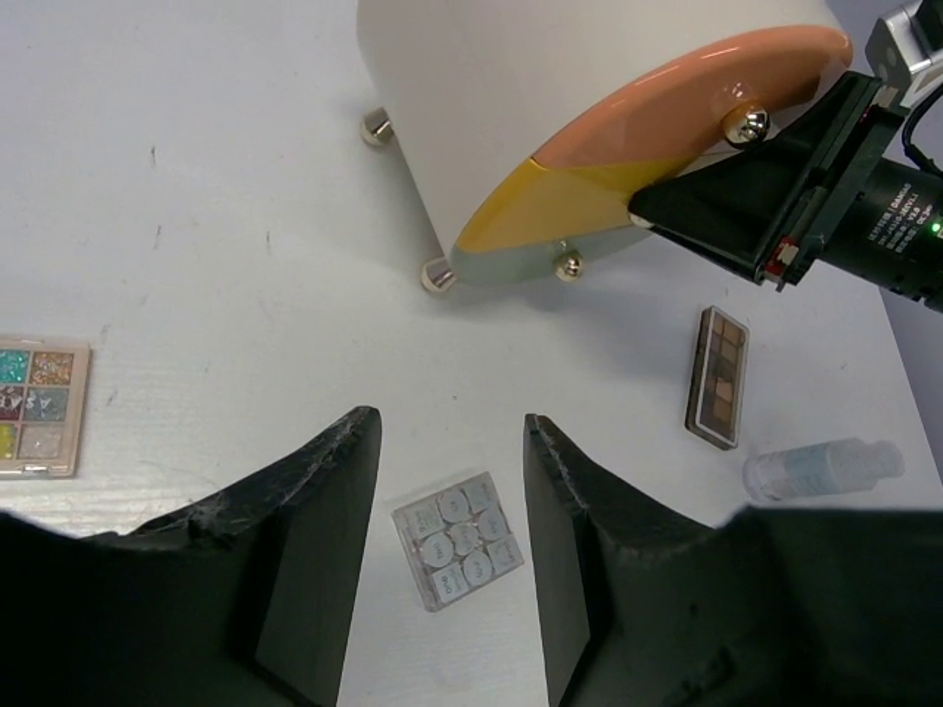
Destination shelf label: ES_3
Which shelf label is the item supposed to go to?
It should go to the shelf labelled ES_3.

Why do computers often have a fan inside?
The fan moves air through the computer to keep its parts from overheating.

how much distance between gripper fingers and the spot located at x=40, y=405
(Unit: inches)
10.1 inches.

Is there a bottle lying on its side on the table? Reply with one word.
Yes

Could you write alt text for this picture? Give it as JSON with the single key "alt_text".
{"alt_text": "Black gripper fingers above a white table with small makeup-style palettes, a clear bottle and a large white rounded object that another gripper is touching."}

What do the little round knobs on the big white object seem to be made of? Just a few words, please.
Shiny, gold-toned metal

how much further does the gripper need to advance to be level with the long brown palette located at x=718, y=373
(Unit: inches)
9.5 inches.

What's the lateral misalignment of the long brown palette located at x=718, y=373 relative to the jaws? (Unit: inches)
Right 8.9 inches.

